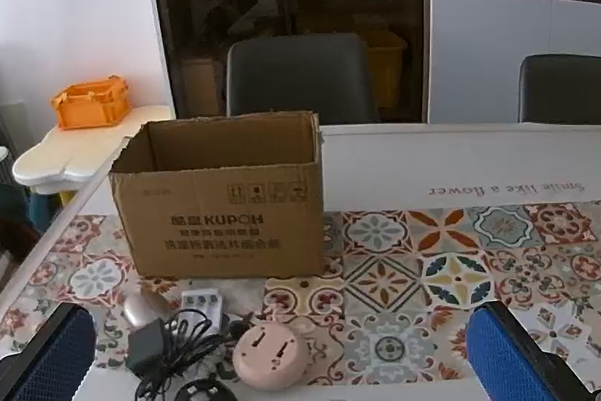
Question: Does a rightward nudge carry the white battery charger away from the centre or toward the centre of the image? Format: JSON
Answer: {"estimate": "toward the centre"}

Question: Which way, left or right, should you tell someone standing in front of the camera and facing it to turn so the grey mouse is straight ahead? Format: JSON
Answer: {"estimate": "right"}

